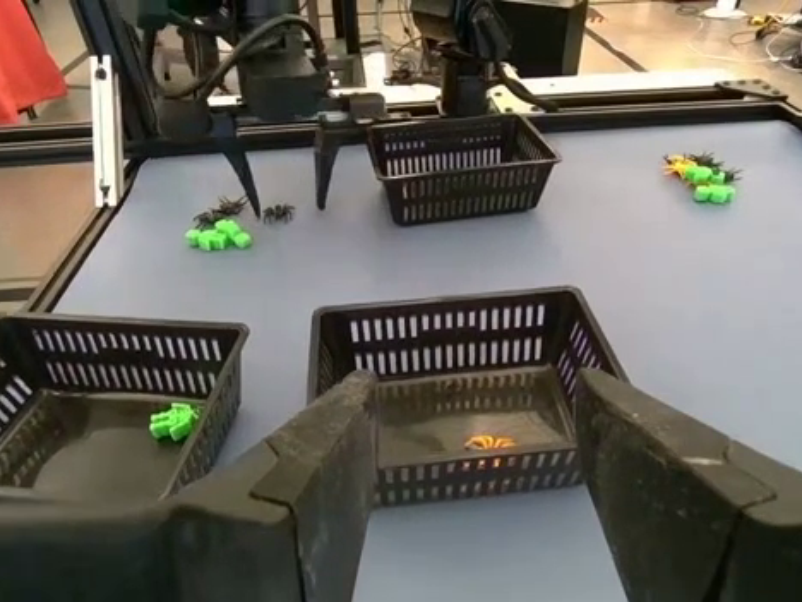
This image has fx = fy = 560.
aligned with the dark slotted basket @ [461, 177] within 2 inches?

yes

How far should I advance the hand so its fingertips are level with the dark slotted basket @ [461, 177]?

about 367 millimetres

